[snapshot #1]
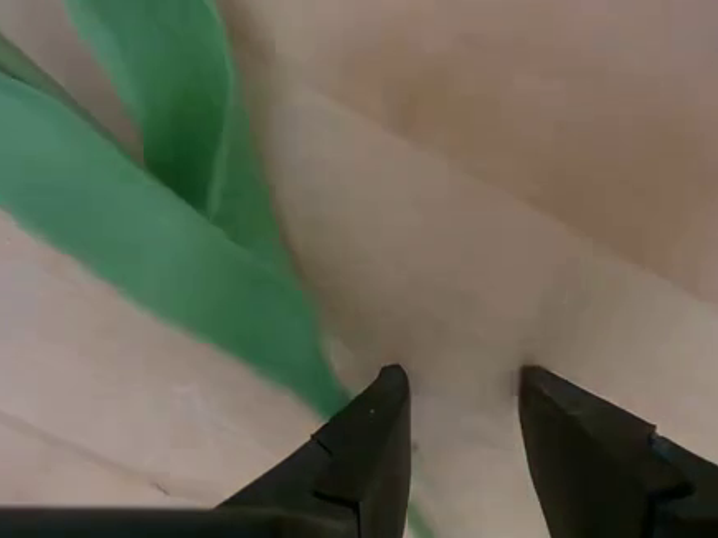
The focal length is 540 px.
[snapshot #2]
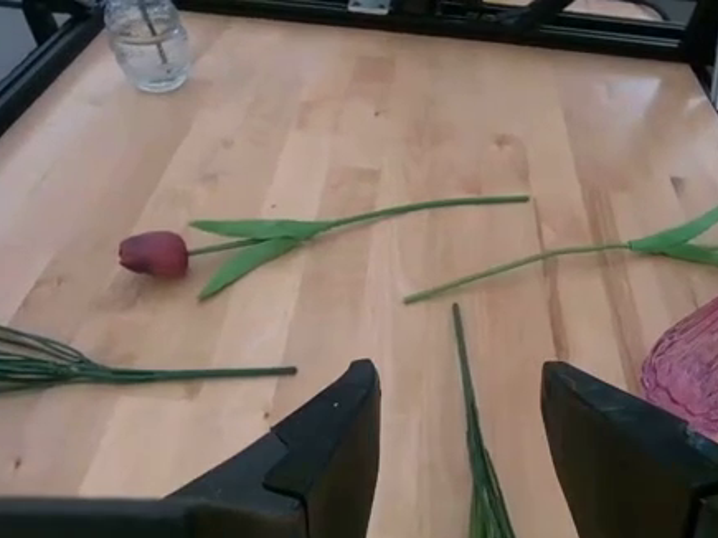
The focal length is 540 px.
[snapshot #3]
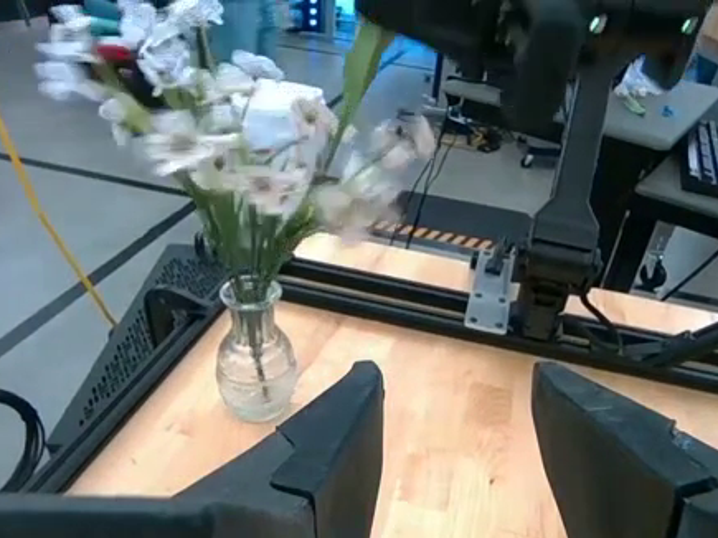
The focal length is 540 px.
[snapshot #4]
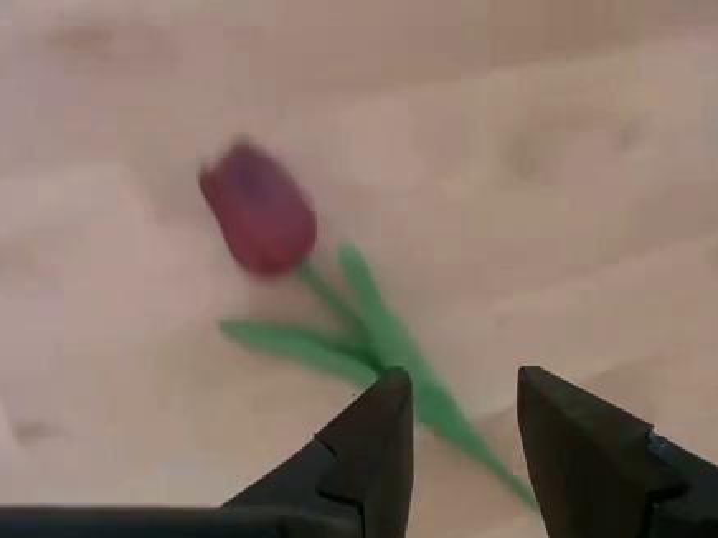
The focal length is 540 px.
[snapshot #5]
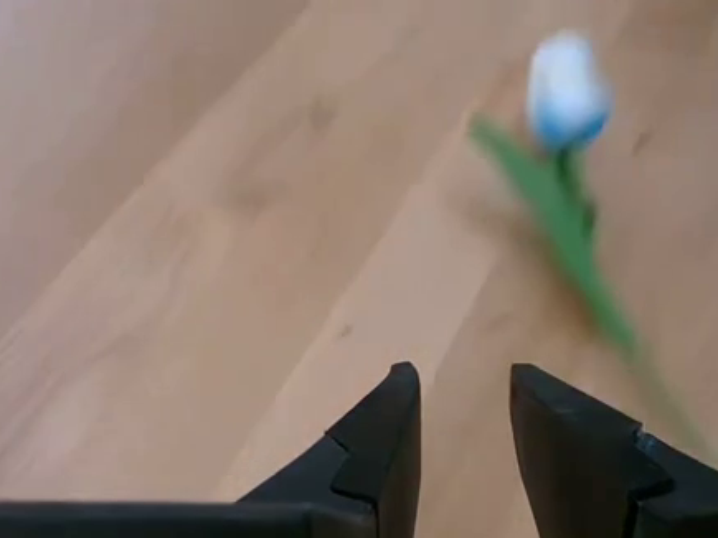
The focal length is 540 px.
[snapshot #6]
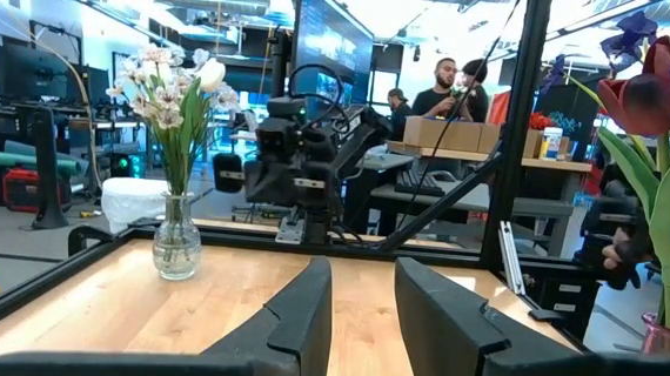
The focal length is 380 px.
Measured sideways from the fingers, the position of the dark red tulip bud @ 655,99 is 17.4 cm right.
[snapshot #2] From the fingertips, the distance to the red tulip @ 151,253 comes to 32.9 cm.
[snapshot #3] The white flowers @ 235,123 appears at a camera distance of 32.4 cm.
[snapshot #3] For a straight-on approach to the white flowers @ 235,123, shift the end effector 11.9 cm left and 4.8 cm up.
